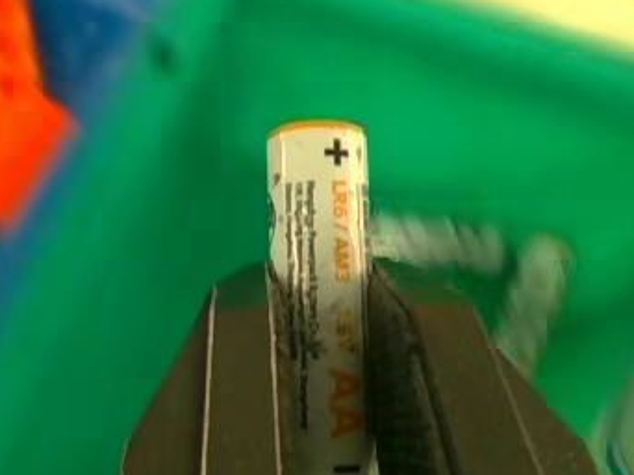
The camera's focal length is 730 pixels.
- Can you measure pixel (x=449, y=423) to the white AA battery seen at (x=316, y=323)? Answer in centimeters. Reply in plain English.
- A straight line from pixel (x=449, y=423) to the white AA battery seen at (x=316, y=323) would be 2.7 cm long.
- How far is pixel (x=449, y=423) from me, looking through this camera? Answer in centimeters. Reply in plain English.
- The camera is separated from pixel (x=449, y=423) by 6.4 cm.
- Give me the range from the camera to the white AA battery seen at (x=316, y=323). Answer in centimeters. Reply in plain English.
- In this image, the depth of the white AA battery seen at (x=316, y=323) is roughly 8.7 cm.
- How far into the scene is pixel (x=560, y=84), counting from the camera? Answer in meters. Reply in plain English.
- The camera sees pixel (x=560, y=84) at a depth of 0.148 m.
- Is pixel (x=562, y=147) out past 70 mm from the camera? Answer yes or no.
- Yes.
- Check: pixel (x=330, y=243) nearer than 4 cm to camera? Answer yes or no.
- No.
